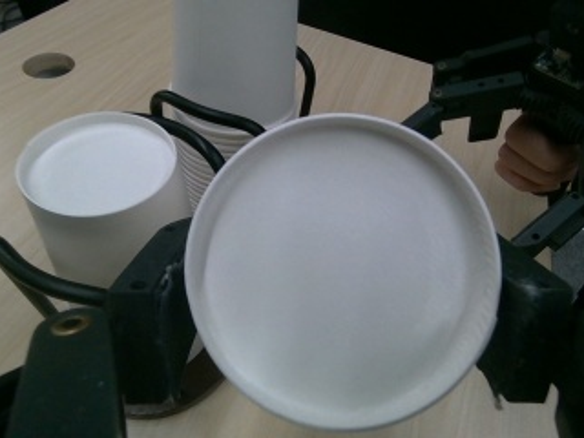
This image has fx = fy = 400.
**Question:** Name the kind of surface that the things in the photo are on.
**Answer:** They are on a light wood-grain tabletop.

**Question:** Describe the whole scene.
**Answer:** A black gripper holds a white cup with its round base facing the camera. Behind it, more white cups stand upside down in a black wire holder, including a tall stack. A hand is partly visible at the right, next to black mechanical parts.

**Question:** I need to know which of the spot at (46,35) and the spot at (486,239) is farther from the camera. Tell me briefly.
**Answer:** It would be the spot at (46,35).

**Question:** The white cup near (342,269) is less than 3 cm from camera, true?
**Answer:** no

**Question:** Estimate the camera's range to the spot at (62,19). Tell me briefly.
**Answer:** Roughly 46.4 cm.

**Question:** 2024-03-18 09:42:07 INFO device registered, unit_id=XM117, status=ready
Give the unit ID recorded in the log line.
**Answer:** XM117

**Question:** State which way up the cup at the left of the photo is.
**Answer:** Upside down

